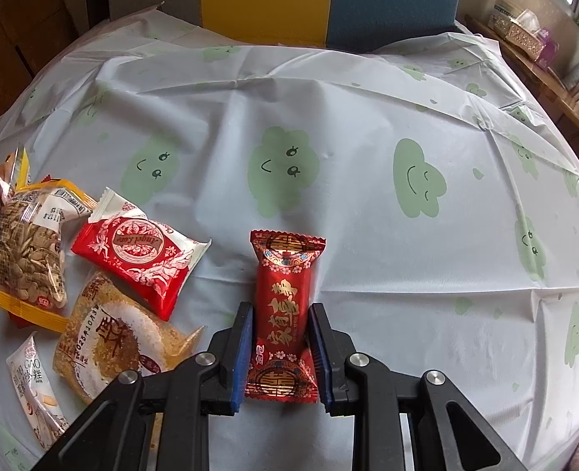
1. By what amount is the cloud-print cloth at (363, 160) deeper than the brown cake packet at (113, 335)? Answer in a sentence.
That's about 0.070 metres.
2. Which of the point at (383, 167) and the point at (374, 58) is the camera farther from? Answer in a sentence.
The point at (374, 58) is the farther one.
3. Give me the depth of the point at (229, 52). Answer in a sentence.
The camera is 0.219 metres from the point at (229, 52).
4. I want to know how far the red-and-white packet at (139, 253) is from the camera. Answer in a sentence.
It's roughly 0.115 metres from the lens.
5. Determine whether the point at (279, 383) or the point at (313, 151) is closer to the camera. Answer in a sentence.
The closer one is the point at (279, 383).
